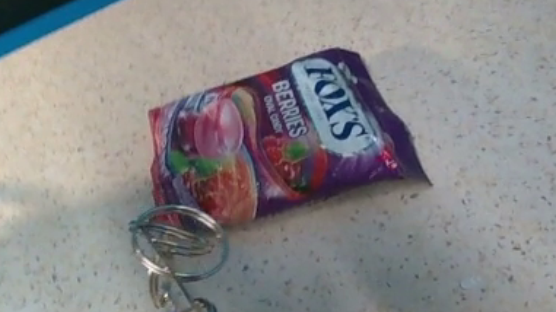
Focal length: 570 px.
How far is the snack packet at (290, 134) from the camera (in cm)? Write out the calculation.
Actual size ≈ 15.7 cm
Endpoints: (152, 167), (391, 111)
Size in pixels = sqrt((391 - 152)^2 + (167 - 111)^2) = 245 px
Depth = focal length * actual size / size in pixels = 570 * 15.7 / 245 = 36.5 cm
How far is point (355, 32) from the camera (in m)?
0.446
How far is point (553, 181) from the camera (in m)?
0.309
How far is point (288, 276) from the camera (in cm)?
31.4
